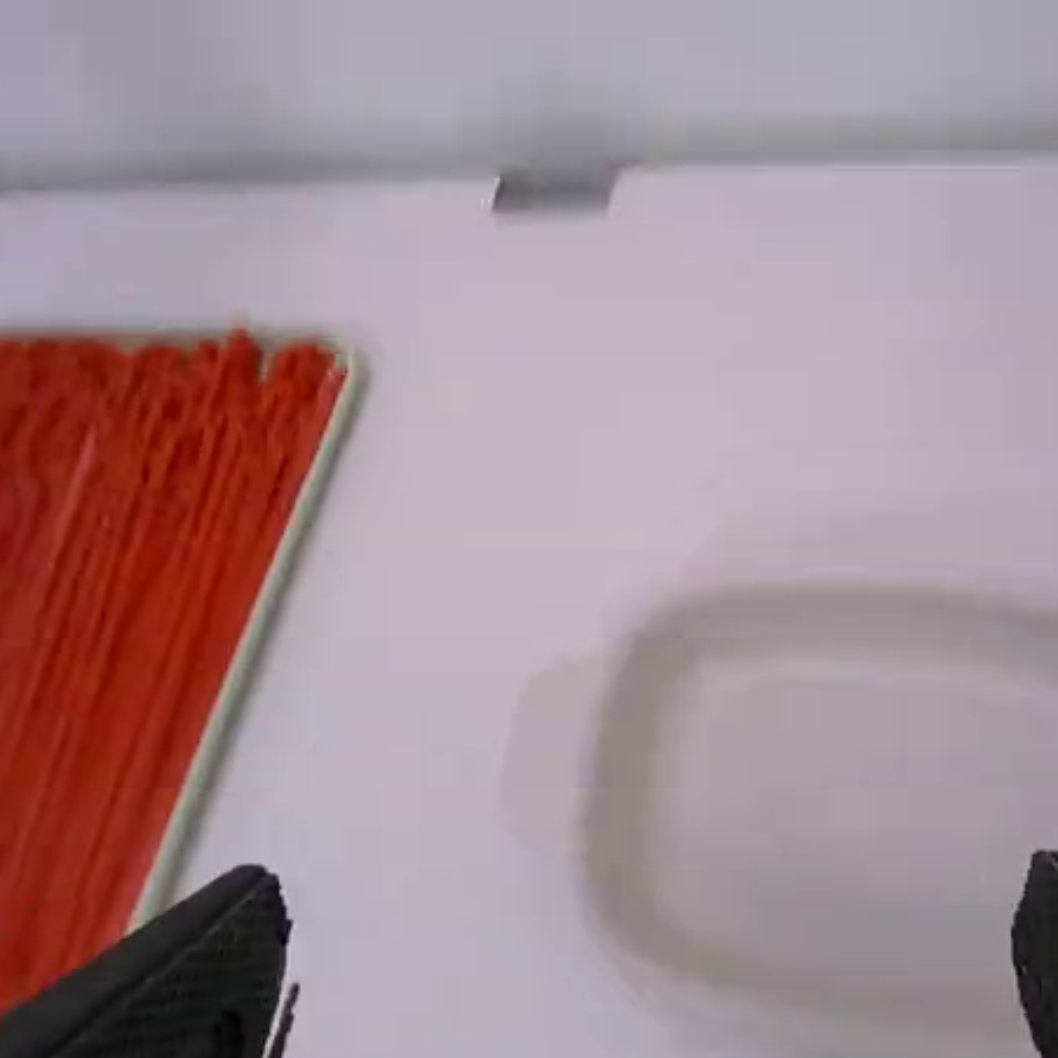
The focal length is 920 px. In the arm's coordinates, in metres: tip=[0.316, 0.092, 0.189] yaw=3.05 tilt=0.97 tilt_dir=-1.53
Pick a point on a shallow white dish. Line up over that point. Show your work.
Shallow white dish: pixel (894, 787)
Going straight down, the gripper lands at: (790, 1020)
Gap right in the image ≈ 0.041 m
Gap up in the image ≈ 0.072 m
Image right, in the arm's axes = (cos(yaw), sin(yaw)) = (cos(3.05), sin(3.05)) = (-0.996, 0.091)
Image up, in the arm's axes = (-sin(yaw), cos(yaw)) = (-0.091, -0.996)
Move = gap right × image right + gap up × image up = 0.041 × (-0.996, 0.091) + 0.072 × (-0.091, -0.996) = (-0.047, -0.068) m
Target = tip + move = (0.316, 0.092) + (-0.047, -0.068) = (0.269, 0.024) m
Distance to move = √((-0.047)² + (-0.068)²) = 0.083 m
Already lined up (within 0.02 m)? 0.083 ≥ 0.02, so no
